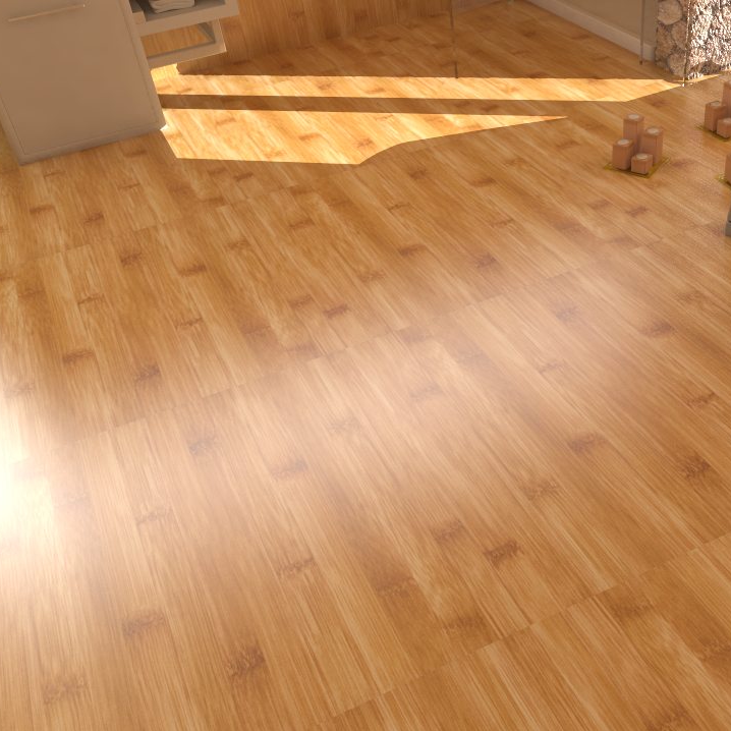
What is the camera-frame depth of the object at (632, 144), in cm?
250.7
